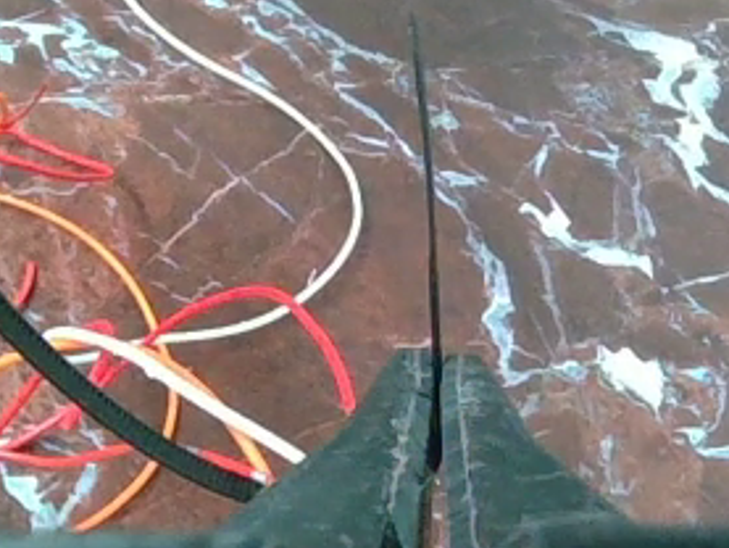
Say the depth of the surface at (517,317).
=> ~27.4 cm.
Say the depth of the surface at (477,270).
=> ~28.1 cm.
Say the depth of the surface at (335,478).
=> ~9.8 cm.
